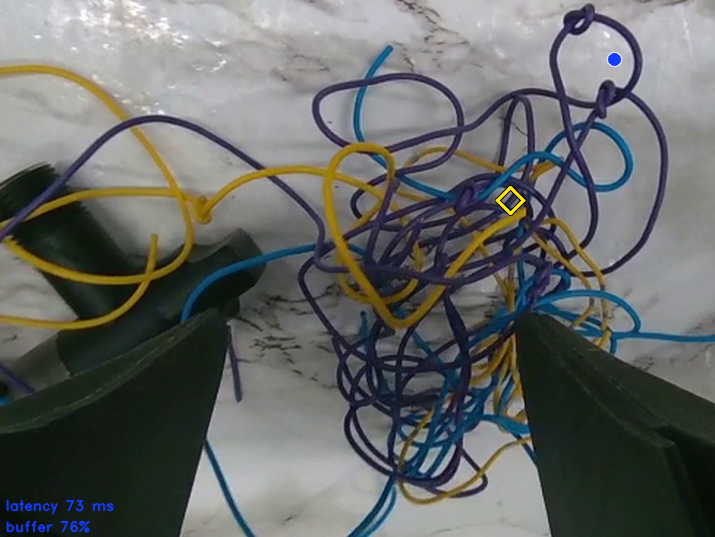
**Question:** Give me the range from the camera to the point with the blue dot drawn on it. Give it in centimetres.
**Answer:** 16.7 centimeters

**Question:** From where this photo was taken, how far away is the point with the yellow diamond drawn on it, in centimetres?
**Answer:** 16.9 centimeters

